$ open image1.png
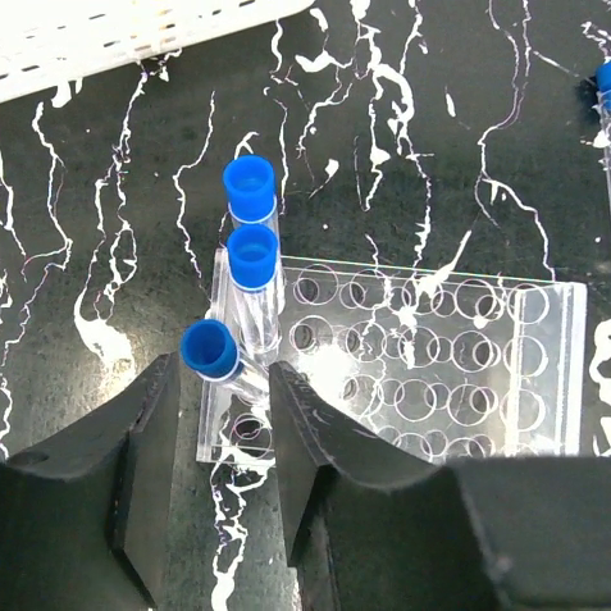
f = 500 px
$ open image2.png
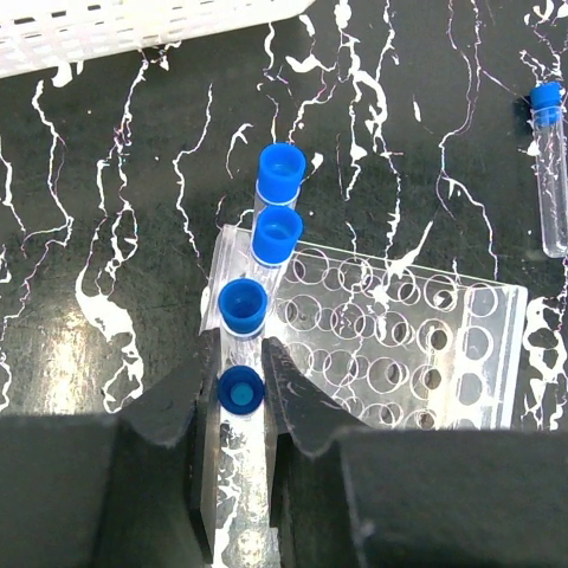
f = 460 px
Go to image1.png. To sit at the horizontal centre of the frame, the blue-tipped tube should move right.
